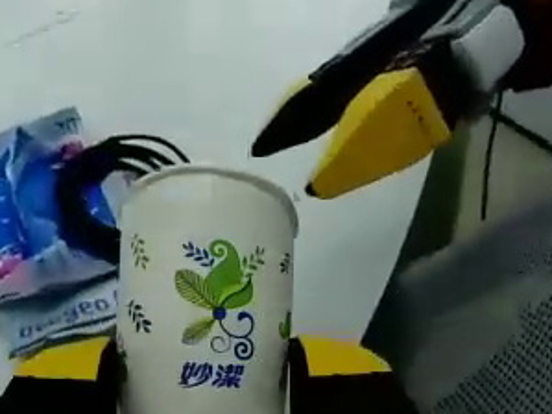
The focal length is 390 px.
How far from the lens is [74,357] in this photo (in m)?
0.090

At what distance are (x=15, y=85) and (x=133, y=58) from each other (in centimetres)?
15.4

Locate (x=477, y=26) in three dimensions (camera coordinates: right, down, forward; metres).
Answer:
(0.077, -0.062, 0.119)

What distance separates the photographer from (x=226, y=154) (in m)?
0.346

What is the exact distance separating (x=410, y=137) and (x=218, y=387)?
9.4 cm

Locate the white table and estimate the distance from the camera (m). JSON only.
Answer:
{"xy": [154, 43], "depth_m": 0.481}

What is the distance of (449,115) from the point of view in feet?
0.397

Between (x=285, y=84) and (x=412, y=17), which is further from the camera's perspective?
(x=285, y=84)

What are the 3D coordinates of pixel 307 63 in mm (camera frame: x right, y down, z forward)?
(47, -191, 506)

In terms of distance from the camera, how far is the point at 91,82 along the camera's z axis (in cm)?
39.3

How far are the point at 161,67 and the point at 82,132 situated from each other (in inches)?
6.66

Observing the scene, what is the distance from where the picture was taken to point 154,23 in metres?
0.533

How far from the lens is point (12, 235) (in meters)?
0.212

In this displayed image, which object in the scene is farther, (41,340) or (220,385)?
(41,340)

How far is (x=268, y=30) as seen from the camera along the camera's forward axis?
56.9 cm

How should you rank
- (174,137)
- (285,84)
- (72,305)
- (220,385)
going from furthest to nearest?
1. (285,84)
2. (174,137)
3. (72,305)
4. (220,385)

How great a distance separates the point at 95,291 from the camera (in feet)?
0.703

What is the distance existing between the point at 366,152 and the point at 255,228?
1.65 inches
